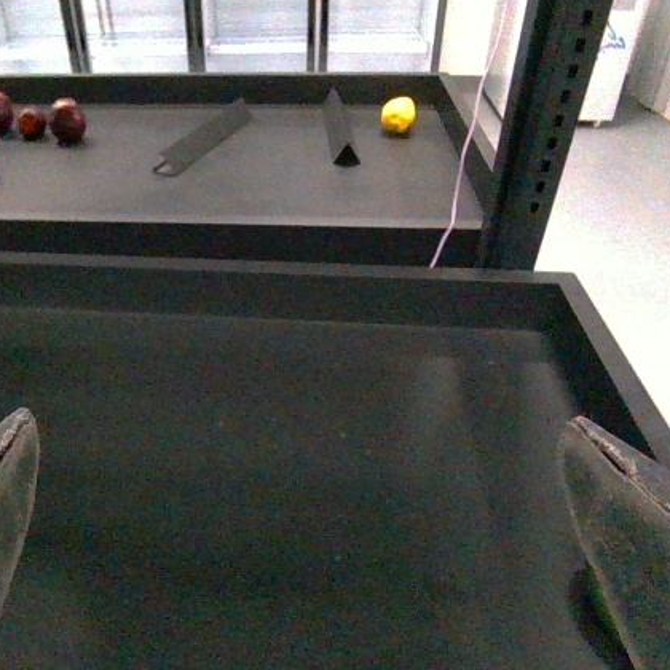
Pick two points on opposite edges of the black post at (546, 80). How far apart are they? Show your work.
Actual span ≈ 7.2 cm
Endpoints: (514, 71), (584, 92)
Span in pixels = √((584 − 514)² + (92 − 71)²) = 73 px
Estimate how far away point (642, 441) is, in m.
0.528
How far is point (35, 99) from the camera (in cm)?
153.2
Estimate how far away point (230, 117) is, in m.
1.349
